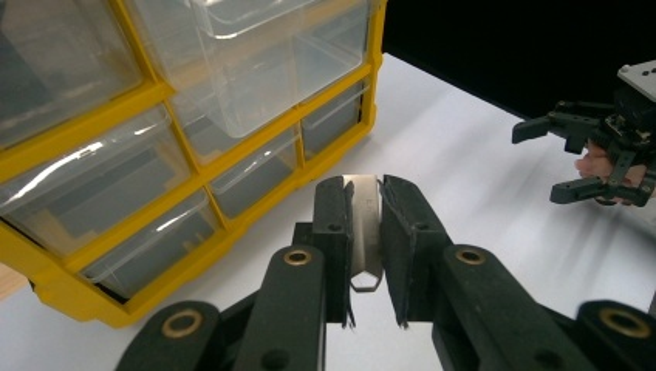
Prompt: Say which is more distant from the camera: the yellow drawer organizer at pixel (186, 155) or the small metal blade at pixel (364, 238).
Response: the yellow drawer organizer

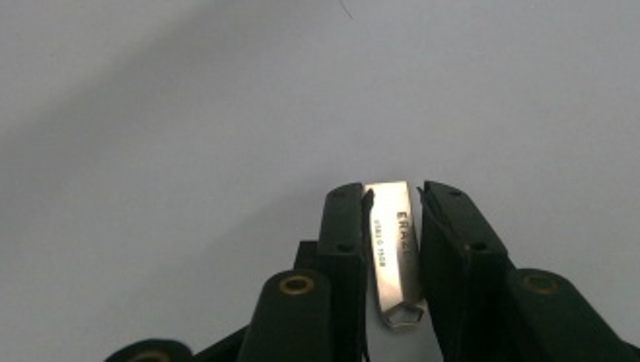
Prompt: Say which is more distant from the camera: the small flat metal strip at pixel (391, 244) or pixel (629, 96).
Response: pixel (629, 96)

